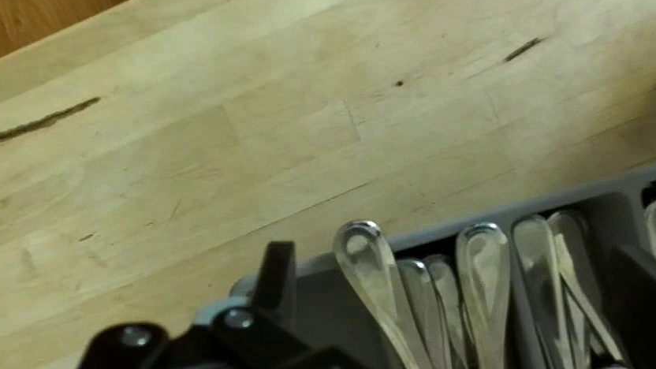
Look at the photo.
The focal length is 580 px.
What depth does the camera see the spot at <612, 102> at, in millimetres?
303 millimetres
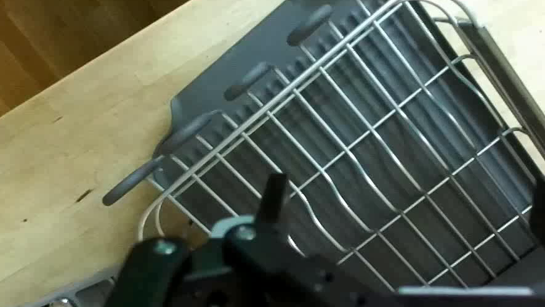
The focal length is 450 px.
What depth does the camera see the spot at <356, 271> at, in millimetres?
473 millimetres
